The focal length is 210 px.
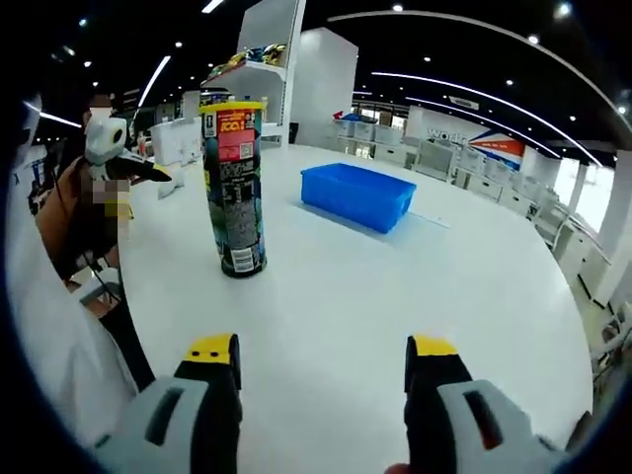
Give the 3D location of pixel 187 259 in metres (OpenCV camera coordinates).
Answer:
(-0.215, 0.034, 0.268)

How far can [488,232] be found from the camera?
0.461 m

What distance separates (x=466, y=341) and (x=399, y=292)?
0.115m

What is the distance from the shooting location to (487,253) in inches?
14.40

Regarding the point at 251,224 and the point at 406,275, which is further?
the point at 406,275

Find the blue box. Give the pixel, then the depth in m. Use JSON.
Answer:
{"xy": [357, 195], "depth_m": 0.388}

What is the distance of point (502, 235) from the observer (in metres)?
0.461

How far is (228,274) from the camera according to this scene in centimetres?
24.9

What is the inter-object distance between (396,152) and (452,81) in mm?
3396

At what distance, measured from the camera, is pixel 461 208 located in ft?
1.956

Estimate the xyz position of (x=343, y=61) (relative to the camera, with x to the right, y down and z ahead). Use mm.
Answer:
(266, -2827, 2457)

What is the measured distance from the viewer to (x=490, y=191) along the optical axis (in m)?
1.668

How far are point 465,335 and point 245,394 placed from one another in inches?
9.94

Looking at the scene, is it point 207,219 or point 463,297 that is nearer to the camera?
point 463,297

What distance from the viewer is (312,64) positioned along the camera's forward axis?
85.86 inches

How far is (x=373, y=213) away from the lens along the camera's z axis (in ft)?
1.259

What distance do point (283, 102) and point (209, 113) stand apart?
1.148 metres

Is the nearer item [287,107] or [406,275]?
[406,275]
